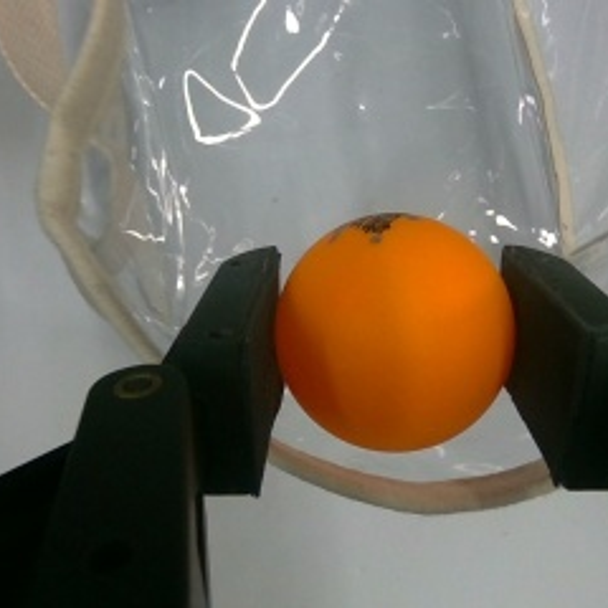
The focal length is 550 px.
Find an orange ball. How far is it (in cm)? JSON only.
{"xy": [396, 333], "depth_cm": 8.7}
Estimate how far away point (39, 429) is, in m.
0.29
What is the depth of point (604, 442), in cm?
8.0
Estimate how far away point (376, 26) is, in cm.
31.9
